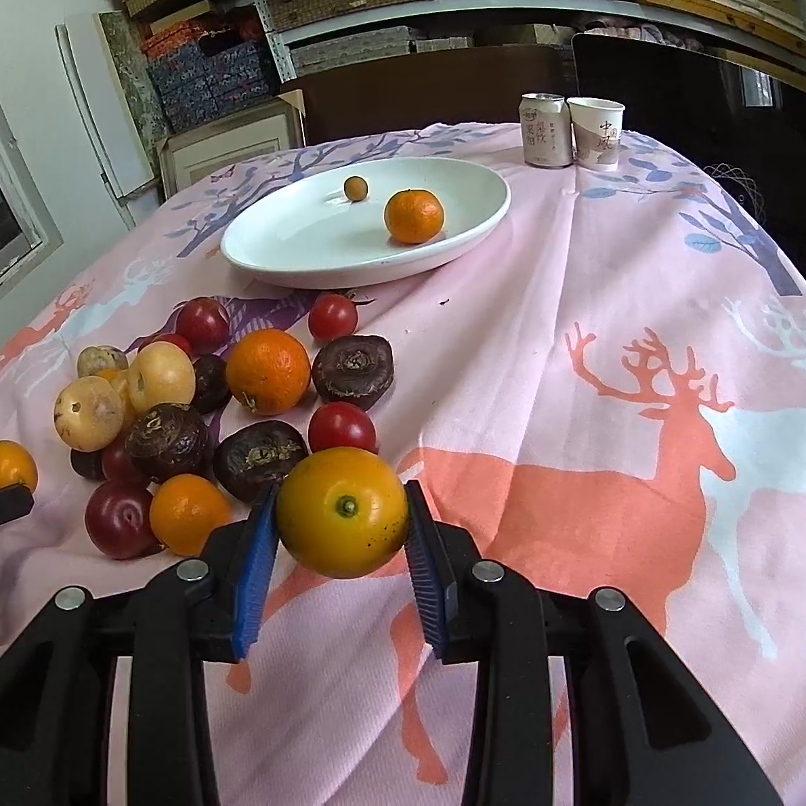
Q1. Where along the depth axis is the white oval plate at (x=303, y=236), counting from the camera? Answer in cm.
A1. 38.0 cm

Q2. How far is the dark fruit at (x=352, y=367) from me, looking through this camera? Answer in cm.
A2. 21.5 cm

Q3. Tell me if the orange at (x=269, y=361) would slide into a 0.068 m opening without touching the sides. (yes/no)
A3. yes

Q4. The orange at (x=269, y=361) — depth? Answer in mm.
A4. 206 mm

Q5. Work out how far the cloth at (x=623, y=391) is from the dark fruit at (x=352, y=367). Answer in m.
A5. 0.142 m

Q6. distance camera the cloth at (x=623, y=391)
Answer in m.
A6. 0.175 m

